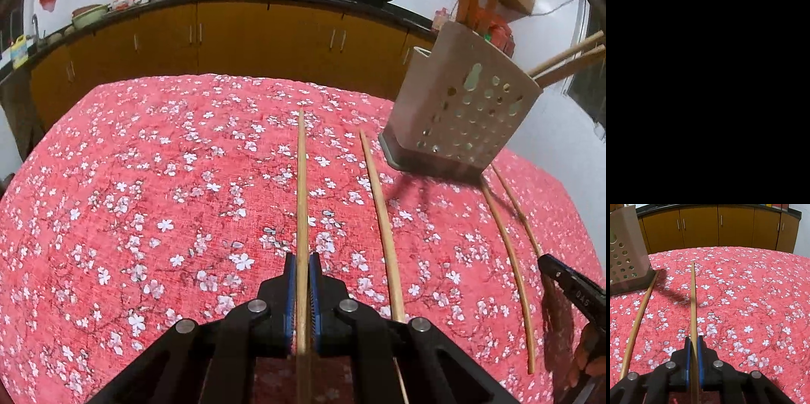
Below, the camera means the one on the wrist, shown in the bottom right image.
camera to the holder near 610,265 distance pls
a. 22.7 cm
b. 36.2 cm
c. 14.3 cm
c
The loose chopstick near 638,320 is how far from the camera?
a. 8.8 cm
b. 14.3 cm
b
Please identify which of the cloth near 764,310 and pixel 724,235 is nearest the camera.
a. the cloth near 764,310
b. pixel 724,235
a
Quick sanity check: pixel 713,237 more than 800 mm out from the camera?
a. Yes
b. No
a
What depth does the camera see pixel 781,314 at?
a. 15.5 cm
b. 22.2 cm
a
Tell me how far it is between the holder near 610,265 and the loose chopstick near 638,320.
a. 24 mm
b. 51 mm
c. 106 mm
c
